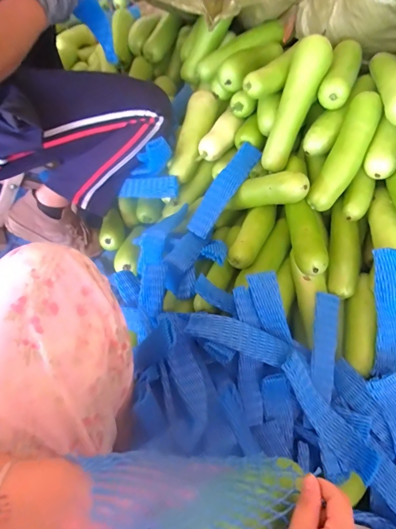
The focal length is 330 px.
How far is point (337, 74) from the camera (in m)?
0.65
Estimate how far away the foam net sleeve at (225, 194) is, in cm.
72.2
